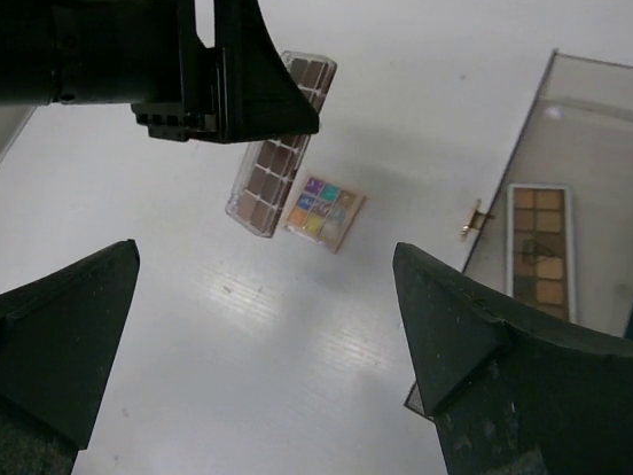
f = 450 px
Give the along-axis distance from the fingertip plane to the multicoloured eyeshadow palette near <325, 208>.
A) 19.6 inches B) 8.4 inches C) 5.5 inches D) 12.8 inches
B)
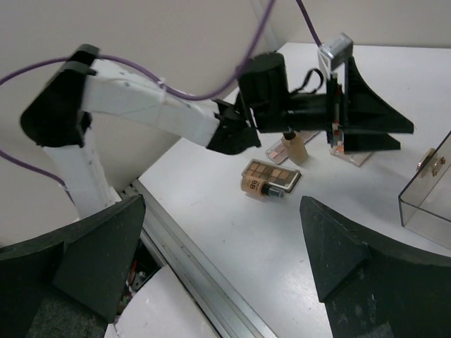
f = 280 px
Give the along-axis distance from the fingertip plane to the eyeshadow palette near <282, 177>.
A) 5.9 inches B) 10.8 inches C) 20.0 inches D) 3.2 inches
B)
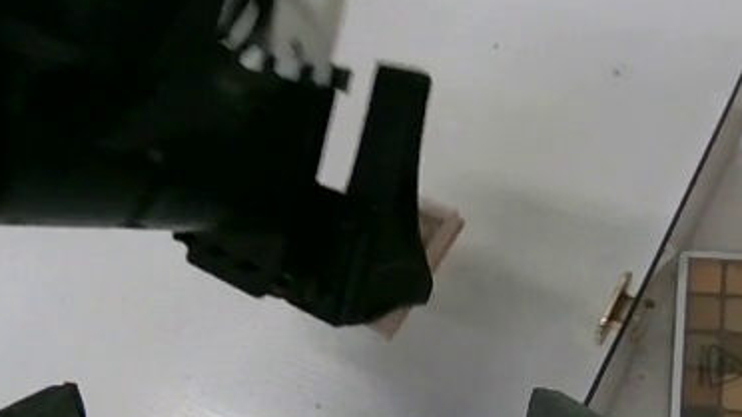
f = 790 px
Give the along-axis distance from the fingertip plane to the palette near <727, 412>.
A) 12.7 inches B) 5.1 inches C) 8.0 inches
B)
